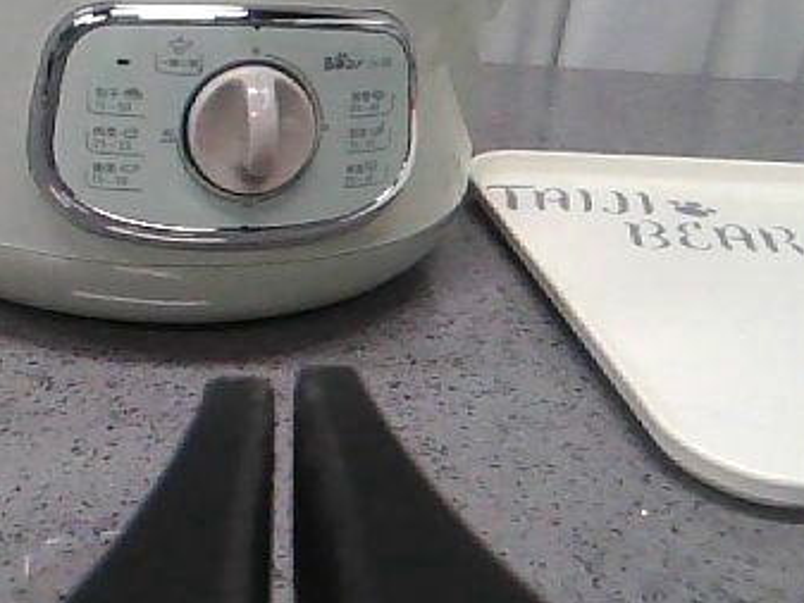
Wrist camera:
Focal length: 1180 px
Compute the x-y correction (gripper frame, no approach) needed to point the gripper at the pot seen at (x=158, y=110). 3.0 cm to the left / 4.3 cm down
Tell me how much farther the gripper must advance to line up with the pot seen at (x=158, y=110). 22.4 cm
